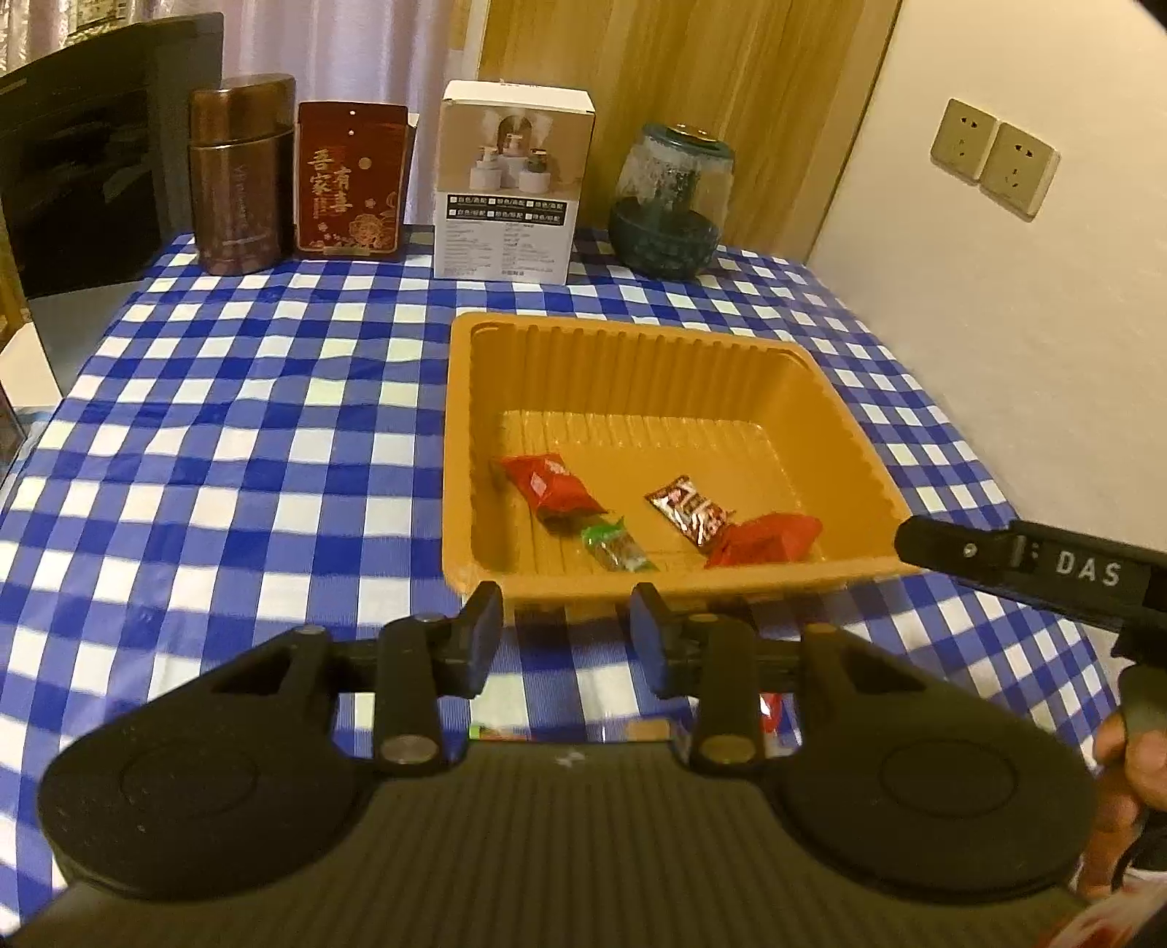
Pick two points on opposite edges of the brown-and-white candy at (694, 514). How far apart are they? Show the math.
True span ≈ 4.5 cm
Opposite edges: (666, 486), (716, 535)
Apparent span = √((716 − 666)² + (535 − 486)²) = 70 px
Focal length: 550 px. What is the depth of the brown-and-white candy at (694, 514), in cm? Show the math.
Depth = focal length × true span / apparent span = 550 × 4.5 / 70 = 35.4 cm
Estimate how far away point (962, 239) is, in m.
0.453
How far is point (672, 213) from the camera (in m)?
0.506
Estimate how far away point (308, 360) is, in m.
0.379
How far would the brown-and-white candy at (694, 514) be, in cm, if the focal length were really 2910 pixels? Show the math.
Depth = focal length × true span / apparent span = 2910 × 4.5 / 70 = 187.1 cm
